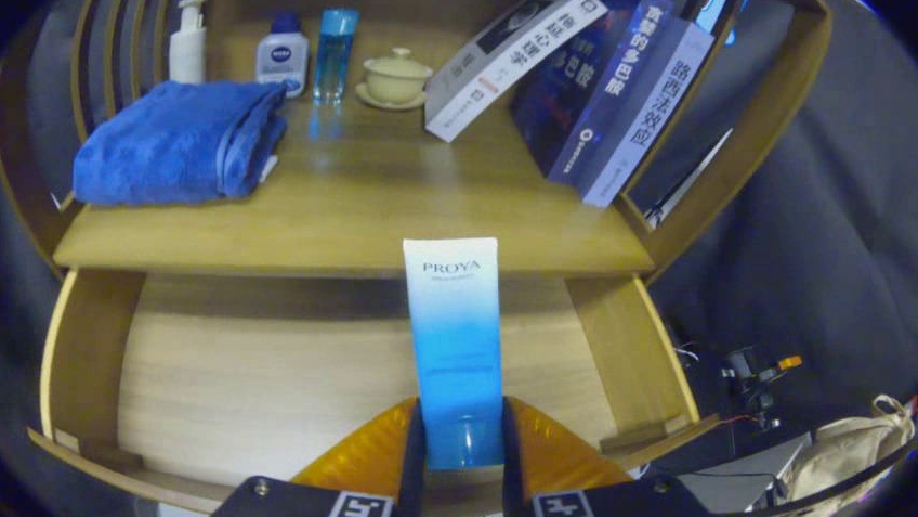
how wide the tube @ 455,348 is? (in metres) Roughly 0.035 m
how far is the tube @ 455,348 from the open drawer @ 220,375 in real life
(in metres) Roughly 0.246 m
